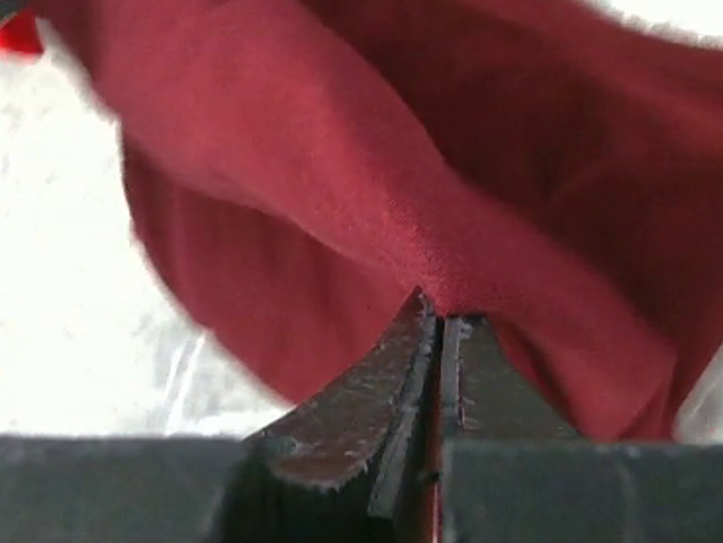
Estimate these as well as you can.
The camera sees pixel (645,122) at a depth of 0.221 m.
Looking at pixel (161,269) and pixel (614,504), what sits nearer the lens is pixel (614,504).
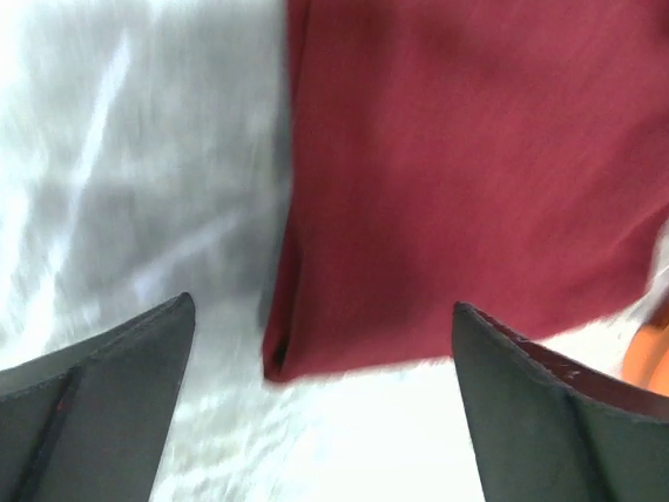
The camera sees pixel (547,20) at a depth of 0.179 m.
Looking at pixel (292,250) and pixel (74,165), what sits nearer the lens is pixel (74,165).
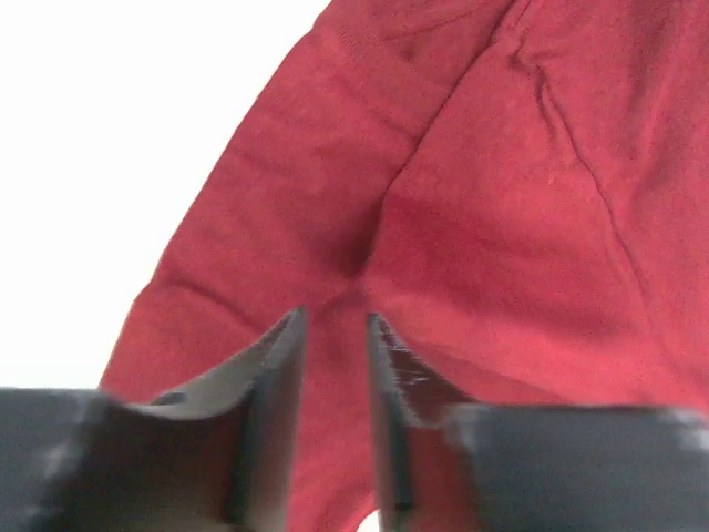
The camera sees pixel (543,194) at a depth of 0.228 m.
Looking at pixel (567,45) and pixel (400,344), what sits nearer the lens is pixel (400,344).
